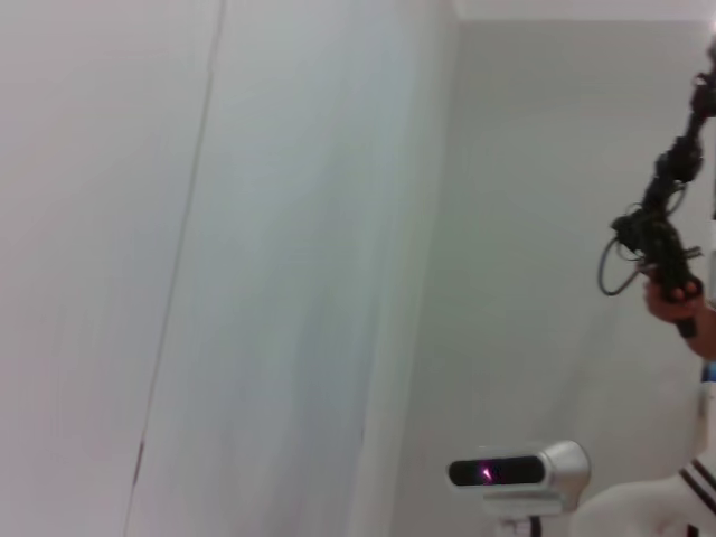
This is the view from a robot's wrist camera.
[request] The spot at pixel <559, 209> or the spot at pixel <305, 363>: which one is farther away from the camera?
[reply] spot at pixel <559, 209>
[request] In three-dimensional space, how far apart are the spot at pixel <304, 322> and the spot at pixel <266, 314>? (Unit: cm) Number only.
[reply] 14
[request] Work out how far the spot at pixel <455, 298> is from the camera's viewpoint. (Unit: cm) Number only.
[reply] 183
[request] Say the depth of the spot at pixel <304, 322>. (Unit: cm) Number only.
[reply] 107
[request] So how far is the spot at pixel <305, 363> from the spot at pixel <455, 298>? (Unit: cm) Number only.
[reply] 82
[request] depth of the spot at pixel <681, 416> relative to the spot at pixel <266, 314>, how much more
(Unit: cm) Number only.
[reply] 74
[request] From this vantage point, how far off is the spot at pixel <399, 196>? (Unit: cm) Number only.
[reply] 149
